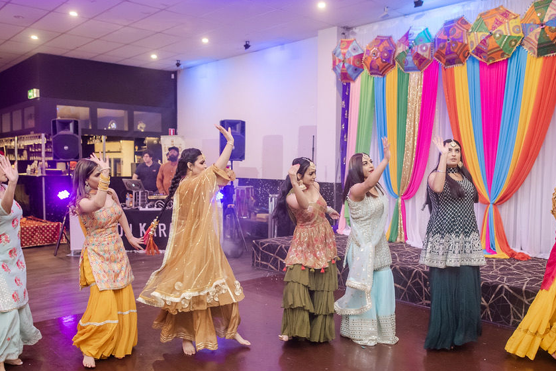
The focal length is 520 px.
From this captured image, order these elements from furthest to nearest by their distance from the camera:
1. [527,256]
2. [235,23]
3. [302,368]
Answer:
[235,23]
[527,256]
[302,368]

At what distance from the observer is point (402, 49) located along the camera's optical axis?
6574 millimetres

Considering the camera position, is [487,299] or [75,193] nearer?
[75,193]

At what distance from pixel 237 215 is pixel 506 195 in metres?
4.16

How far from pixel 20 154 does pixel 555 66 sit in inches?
399

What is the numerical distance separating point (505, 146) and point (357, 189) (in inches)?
111

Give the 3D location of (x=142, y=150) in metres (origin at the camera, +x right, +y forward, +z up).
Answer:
(-2.86, 11.01, 0.73)

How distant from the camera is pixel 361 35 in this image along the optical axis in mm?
7598

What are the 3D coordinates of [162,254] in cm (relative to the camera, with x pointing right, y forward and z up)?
(-173, 778, -103)

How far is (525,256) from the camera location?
5.51m

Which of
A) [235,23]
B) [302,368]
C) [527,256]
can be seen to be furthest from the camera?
[235,23]

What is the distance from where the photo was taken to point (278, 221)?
26.3 feet

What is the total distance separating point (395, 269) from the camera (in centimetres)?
537

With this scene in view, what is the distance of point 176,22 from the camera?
7.53 metres

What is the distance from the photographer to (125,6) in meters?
6.82

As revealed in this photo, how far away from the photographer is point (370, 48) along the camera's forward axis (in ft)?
22.6

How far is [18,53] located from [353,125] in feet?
21.5

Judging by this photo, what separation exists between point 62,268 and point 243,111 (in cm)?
433

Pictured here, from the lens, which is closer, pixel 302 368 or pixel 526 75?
pixel 302 368

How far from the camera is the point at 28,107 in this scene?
10.2 m

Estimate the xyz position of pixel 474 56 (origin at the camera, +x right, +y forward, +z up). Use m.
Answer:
(2.25, 5.95, 1.47)

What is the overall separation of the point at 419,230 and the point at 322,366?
3.60 meters
